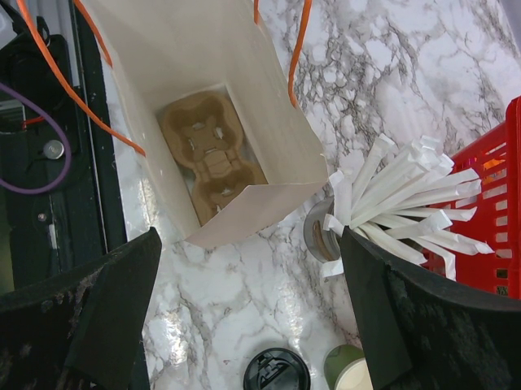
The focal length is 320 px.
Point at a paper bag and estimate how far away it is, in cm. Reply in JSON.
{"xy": [174, 49], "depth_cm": 33.9}
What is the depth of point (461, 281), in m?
0.347
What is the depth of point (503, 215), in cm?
29.8
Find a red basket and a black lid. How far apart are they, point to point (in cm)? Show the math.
Red basket: at (492, 154), depth ≈ 32.1 cm
Black lid: at (278, 369), depth ≈ 44.3 cm
Gap in the image plane ≈ 35.5 cm
Depth gap = 44.3 - 32.1 = 12.2 cm
Distance = √(gap in the image plane² + depth gap²) = √(35.5² + 12.2²) = 37.5 cm
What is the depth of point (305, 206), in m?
0.490
